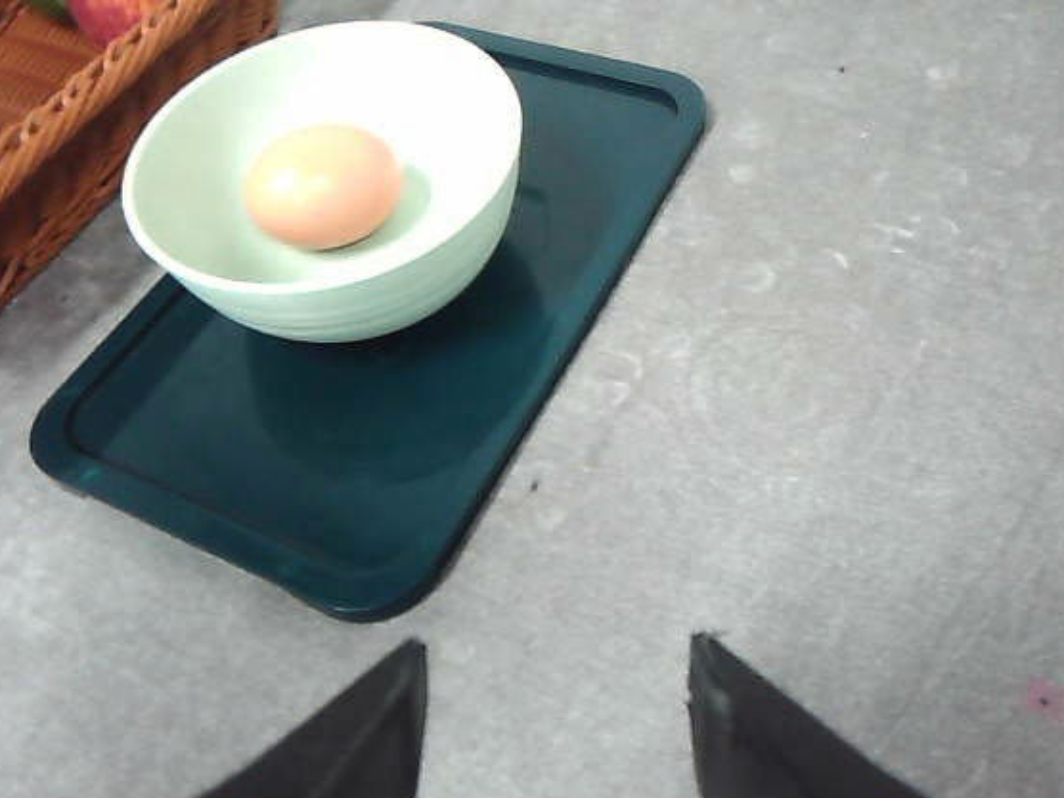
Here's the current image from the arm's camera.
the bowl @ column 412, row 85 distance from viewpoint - 0.325 metres
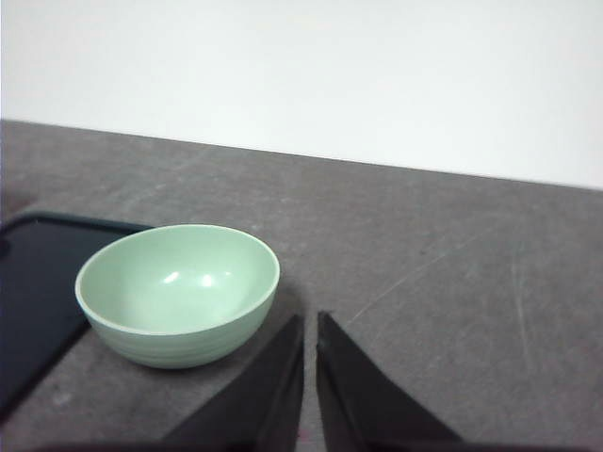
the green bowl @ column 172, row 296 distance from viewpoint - 0.359 metres
